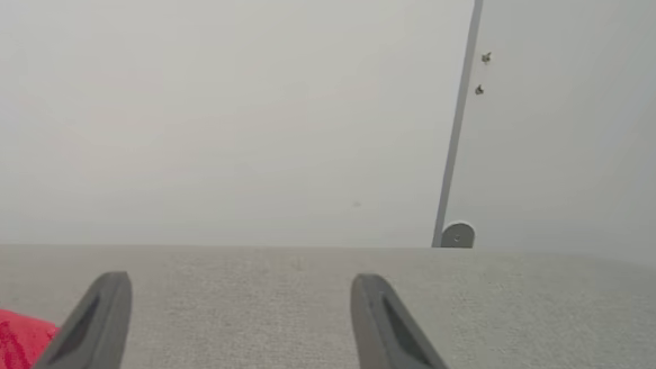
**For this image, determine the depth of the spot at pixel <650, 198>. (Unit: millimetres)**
783 mm.

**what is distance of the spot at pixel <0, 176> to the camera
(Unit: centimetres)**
61.0 cm.

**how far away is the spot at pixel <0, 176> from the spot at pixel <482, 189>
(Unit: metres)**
0.595 m.

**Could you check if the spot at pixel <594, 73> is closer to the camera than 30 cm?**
No.

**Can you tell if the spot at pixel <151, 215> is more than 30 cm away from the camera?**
Yes.

